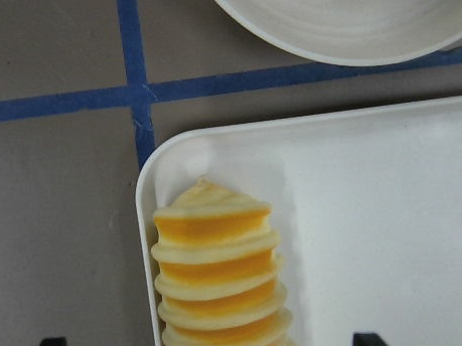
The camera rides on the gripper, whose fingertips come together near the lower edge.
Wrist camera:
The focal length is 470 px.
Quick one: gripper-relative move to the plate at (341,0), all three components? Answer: Right by 73mm, up by 137mm and forward by 89mm.
